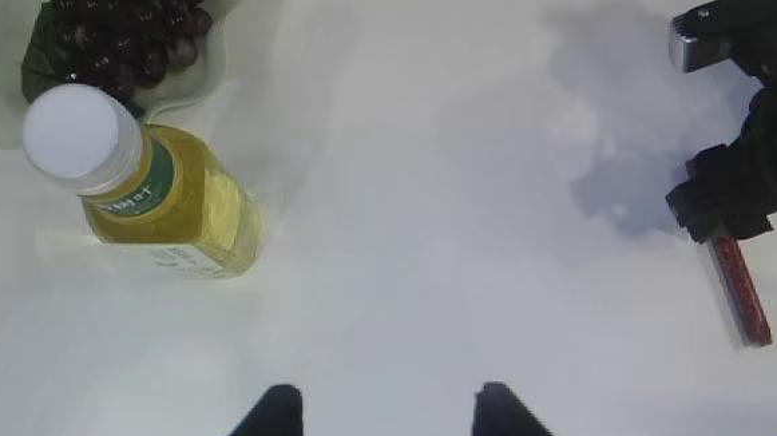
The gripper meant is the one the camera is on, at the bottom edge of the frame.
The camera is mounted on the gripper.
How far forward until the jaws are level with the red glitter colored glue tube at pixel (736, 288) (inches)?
11.7 in

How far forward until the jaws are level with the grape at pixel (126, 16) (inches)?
13.0 in

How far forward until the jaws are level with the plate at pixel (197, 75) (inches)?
14.1 in

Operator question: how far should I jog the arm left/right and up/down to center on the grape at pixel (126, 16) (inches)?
Left: 6.2 in, up: 2.5 in

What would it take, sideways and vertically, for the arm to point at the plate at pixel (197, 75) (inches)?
Left: 4.9 in, up: 1.0 in

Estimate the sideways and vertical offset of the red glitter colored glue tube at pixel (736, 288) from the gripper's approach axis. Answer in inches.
Right: 9.1 in, down: 4.0 in

